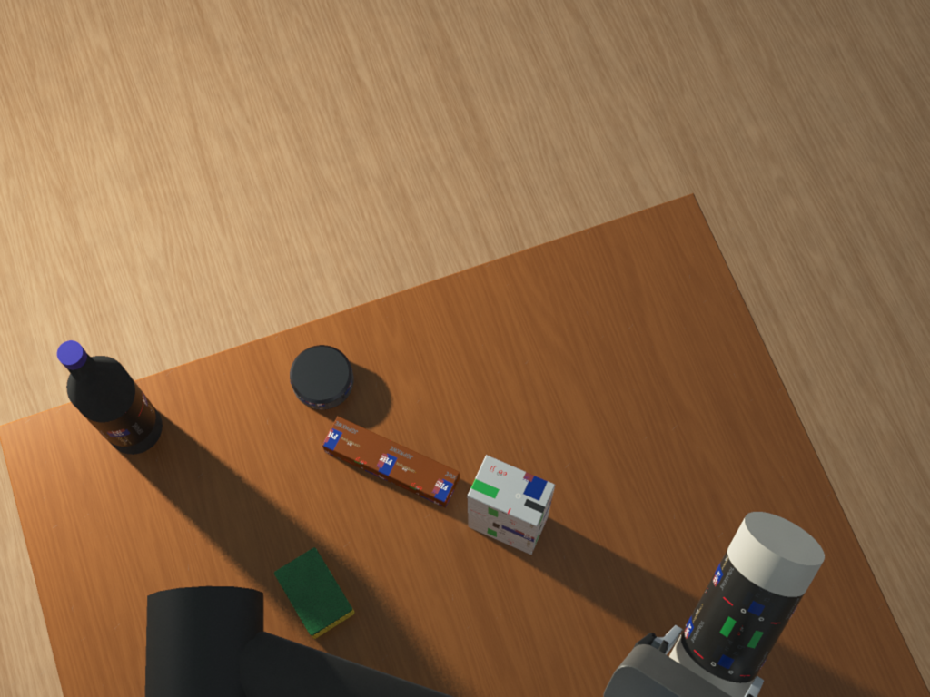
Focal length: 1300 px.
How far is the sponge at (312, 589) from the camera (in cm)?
168.8
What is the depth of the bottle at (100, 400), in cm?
155.2
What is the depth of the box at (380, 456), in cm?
174.6
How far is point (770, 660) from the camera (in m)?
1.662
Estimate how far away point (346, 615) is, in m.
1.664
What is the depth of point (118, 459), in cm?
176.2
